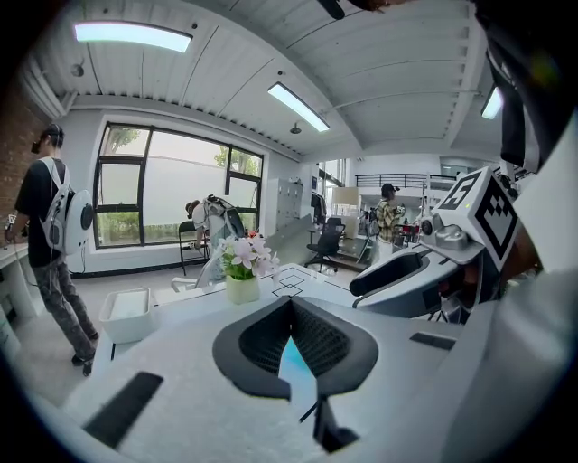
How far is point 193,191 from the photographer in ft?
7.739

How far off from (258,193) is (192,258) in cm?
221.5

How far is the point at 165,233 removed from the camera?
6.763ft

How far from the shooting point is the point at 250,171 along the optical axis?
3253 mm

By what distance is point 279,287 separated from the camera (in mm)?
503

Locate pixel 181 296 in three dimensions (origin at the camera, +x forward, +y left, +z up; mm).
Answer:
(357, 356, -222)

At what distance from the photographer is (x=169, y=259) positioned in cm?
195.1

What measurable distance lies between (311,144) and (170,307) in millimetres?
3901

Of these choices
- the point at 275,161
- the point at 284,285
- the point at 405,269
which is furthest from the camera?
the point at 275,161

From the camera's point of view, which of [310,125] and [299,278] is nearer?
[299,278]

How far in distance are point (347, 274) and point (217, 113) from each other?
12.865ft

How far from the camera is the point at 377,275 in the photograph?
0.506 feet

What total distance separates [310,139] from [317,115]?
1430 mm

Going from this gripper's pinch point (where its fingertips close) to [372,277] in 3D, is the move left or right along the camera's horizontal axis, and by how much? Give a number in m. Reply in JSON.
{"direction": "right", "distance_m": 0.103}

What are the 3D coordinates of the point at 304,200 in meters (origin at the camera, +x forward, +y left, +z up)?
(3.864, -0.472, 0.838)

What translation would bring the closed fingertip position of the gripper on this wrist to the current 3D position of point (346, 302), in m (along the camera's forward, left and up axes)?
(0.302, -0.189, -0.196)

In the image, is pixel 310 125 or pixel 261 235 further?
pixel 261 235

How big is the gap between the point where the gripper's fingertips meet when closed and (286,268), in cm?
59.8

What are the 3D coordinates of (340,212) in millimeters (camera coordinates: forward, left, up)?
(4811, -1928, 602)

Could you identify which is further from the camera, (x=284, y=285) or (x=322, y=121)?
(x=322, y=121)

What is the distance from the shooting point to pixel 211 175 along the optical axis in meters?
2.581

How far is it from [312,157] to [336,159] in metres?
0.759

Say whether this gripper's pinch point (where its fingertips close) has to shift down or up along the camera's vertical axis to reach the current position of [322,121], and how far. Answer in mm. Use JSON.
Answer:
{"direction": "up", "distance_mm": 1713}

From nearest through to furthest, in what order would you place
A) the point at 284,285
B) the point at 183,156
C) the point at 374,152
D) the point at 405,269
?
the point at 405,269
the point at 284,285
the point at 183,156
the point at 374,152

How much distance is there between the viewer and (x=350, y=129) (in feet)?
6.831

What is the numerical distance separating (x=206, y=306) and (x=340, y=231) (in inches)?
103.98

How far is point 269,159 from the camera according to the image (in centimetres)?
325.9
